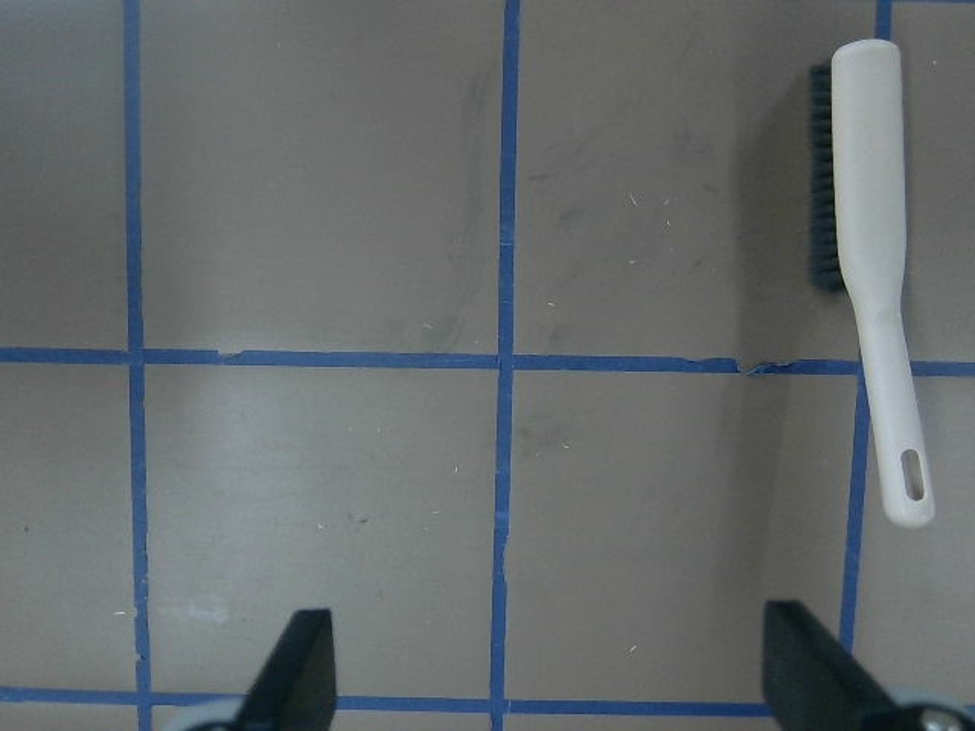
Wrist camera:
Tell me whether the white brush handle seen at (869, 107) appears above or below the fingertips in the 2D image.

Above.

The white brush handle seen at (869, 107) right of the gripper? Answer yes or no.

Yes.

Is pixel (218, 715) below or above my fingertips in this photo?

Below.

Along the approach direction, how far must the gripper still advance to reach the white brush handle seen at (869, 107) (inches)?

10.3 inches.

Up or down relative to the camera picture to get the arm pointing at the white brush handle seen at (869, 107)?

Up.

